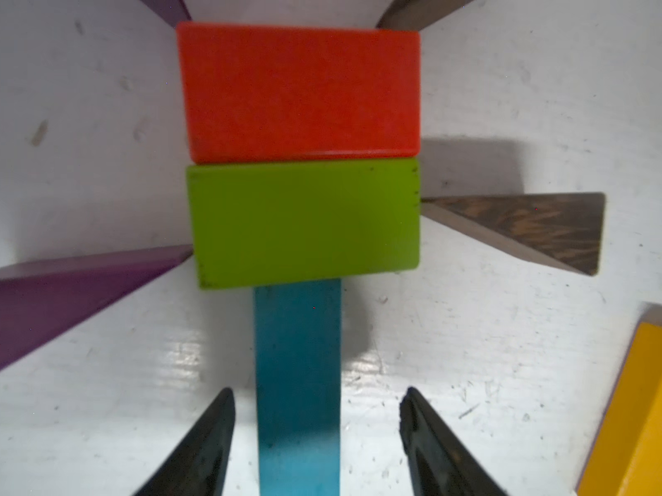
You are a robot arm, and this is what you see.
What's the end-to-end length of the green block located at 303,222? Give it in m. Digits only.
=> 0.060
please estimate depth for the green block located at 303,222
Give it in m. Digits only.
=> 0.073
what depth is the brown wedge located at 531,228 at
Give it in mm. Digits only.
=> 85
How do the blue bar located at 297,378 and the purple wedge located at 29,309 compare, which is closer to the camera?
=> purple wedge
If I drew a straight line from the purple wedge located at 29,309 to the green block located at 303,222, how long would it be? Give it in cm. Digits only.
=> 6.7
